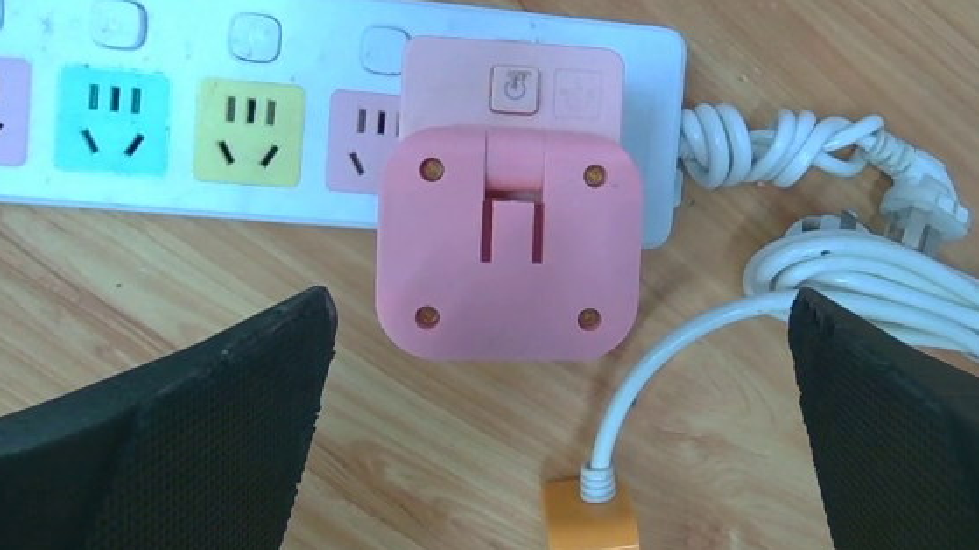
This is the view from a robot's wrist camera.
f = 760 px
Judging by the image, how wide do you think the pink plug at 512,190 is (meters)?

About 0.063 meters.

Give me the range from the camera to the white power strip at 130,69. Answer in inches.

About 9.4 inches.

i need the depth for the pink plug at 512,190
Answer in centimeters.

About 18.6 centimeters.

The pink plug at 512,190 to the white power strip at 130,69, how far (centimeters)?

About 14.4 centimeters.

